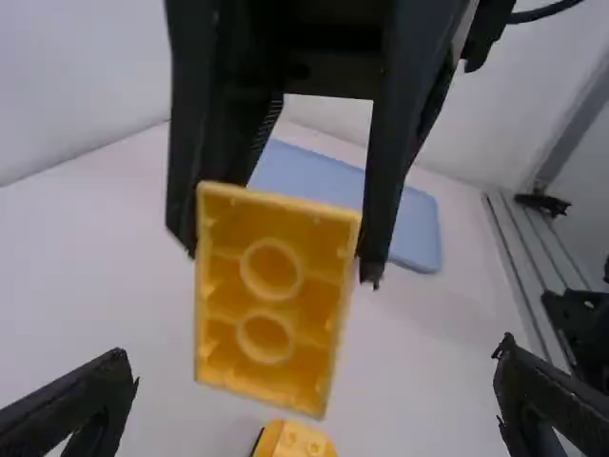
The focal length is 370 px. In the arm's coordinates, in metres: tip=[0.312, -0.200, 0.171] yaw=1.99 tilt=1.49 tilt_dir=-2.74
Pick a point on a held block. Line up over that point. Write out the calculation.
Held block: at (270, 296)
Where the gripper would land: (314, 367)
Offset right in the image ≈ -0.015 m
Offset up in the image ≈ -0.002 m
Image right, in the arm's axes = (cos(yaw), sin(yaw)) = (cos(1.99), sin(1.99)) = (-0.407, 0.913)
Image up, in the arm's axes = (-sin(yaw), cos(yaw)) = (-0.913, -0.407)
Move = offset right * image right + offset up * image up = -0.015 * (-0.407, 0.913) + (-0.002) * (-0.913, -0.407) = (0.008, -0.013) m
Goal = tip + move = (0.312, -0.200) + (0.008, -0.013) = (0.320, -0.213) m
Length of the move = sqrt(0.008^2 + (-0.013)^2) = 0.015 m
Lined up already (within 0.02 m)? 0.015 < 0.02, so yes
